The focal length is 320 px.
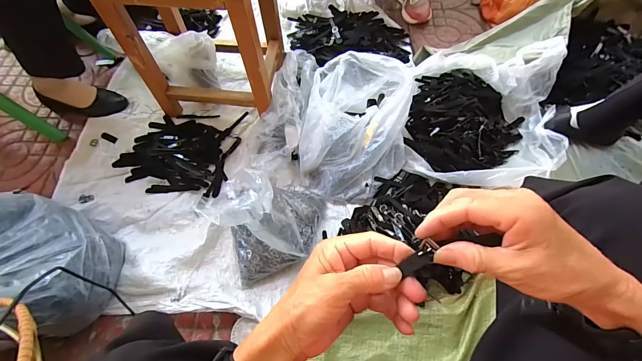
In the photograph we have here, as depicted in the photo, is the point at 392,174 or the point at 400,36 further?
the point at 400,36

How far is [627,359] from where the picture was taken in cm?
21.3

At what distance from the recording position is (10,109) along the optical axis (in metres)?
0.760

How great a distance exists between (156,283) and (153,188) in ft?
0.789

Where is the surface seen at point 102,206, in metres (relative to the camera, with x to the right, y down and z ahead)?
(-0.519, 0.062, 0.760)

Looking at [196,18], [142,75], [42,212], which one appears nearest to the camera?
[42,212]

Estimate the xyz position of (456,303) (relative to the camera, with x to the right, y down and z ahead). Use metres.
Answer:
(0.274, 0.249, 0.646)

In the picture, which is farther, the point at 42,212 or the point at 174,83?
the point at 174,83

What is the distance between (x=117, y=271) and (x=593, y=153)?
46.06 inches

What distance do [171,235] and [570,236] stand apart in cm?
72.6

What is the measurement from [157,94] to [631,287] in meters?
0.911

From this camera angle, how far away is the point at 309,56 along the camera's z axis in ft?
2.879

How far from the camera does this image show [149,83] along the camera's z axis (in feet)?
2.569

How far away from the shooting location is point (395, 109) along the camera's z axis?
0.729m

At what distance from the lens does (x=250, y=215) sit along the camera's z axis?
554 millimetres

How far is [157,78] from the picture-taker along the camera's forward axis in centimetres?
78.2

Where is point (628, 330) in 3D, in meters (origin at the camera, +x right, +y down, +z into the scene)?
(0.202, 0.099, 0.211)

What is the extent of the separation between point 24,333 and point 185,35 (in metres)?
0.660

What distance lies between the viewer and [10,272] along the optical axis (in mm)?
563

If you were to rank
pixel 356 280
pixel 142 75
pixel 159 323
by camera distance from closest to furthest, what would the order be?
pixel 356 280 → pixel 159 323 → pixel 142 75

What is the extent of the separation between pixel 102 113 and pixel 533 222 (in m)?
1.044

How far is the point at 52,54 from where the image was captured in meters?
0.728

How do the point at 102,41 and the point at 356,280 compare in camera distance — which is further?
the point at 102,41
